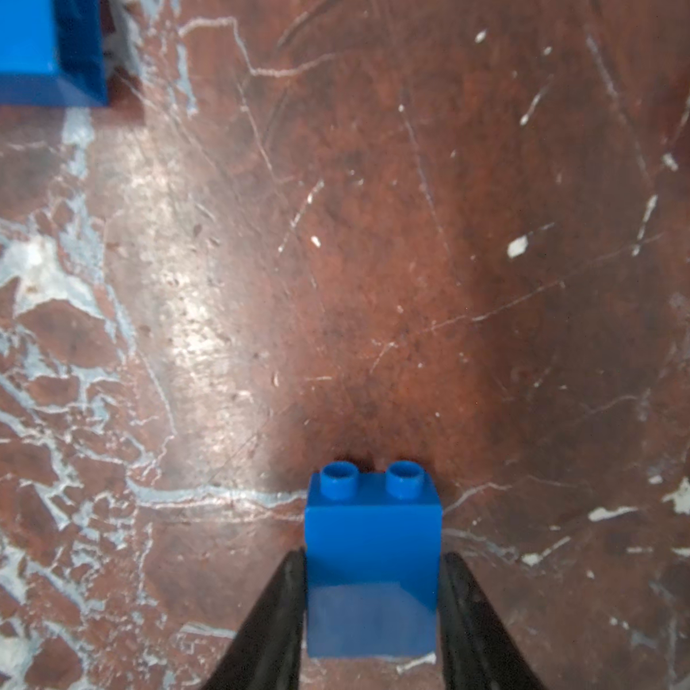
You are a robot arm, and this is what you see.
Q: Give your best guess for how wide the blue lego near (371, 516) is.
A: Probably around 3.1 centimeters.
